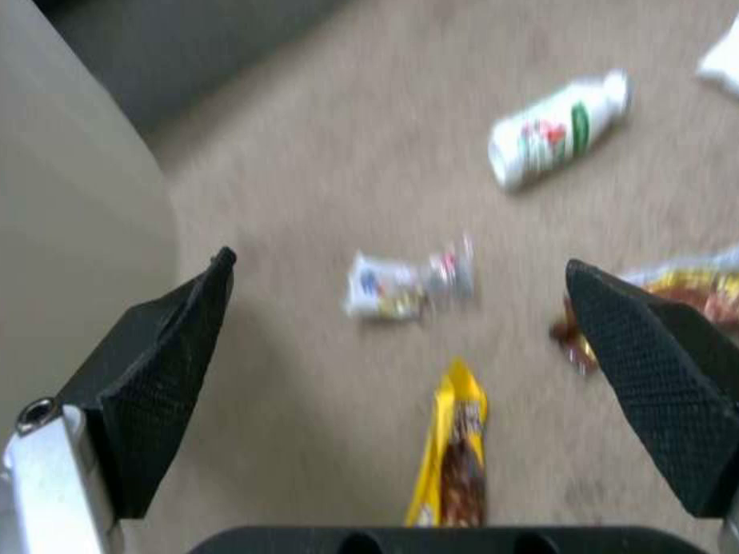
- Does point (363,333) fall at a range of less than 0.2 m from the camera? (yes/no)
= No.
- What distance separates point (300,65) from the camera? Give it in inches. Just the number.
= 24.6
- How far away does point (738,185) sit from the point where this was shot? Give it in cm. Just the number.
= 30.8
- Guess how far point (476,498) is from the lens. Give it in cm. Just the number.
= 25.6
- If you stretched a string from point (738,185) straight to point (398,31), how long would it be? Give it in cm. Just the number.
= 43.8
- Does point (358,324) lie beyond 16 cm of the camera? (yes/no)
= Yes.
